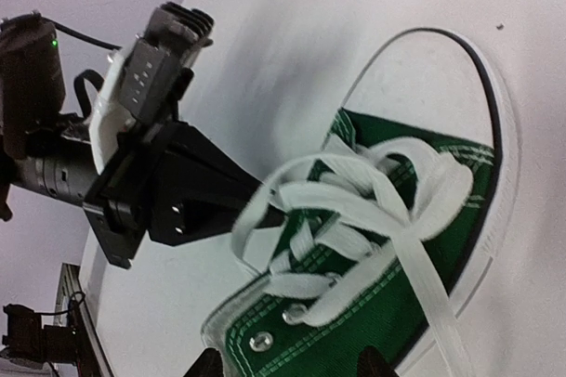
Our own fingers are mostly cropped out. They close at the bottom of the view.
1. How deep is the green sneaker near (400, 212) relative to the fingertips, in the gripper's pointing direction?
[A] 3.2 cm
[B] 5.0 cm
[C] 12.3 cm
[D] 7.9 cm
[A] 3.2 cm
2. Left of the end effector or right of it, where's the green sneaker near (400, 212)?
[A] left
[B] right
[B] right
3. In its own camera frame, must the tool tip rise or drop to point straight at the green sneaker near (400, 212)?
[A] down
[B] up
[B] up
